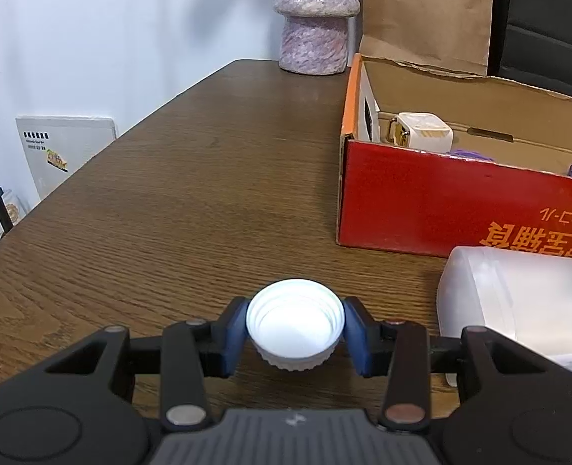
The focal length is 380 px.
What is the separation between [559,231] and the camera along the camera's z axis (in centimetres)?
18.3

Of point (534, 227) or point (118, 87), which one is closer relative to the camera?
point (534, 227)

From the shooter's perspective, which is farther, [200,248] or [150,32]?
[150,32]

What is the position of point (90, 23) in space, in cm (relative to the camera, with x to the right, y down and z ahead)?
(-45.1, -46.8, 67.0)

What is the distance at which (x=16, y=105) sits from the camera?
0.869 metres

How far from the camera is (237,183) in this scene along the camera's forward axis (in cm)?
28.6

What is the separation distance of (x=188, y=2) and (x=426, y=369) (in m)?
0.744

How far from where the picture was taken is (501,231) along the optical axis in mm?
193

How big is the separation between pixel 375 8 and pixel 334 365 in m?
0.542

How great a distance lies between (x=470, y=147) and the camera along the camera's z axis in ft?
1.131

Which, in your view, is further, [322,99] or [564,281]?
[322,99]

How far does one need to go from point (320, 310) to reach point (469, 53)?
51.7cm

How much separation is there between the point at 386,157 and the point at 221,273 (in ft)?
0.362

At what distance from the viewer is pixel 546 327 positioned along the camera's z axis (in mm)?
126

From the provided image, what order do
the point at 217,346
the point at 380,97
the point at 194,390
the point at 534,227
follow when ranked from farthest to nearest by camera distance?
the point at 380,97
the point at 534,227
the point at 217,346
the point at 194,390

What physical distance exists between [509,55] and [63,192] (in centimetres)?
57.6

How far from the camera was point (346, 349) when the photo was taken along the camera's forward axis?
16.9 centimetres

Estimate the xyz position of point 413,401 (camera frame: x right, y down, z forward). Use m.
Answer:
(0.024, 0.033, 0.064)

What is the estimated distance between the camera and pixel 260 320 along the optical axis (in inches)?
5.51

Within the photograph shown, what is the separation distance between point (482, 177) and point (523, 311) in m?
0.075

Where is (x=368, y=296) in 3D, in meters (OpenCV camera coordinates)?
(0.044, 0.035, 0.196)

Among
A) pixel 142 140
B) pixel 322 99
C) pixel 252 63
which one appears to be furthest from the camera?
pixel 252 63

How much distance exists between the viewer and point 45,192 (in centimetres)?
104.8
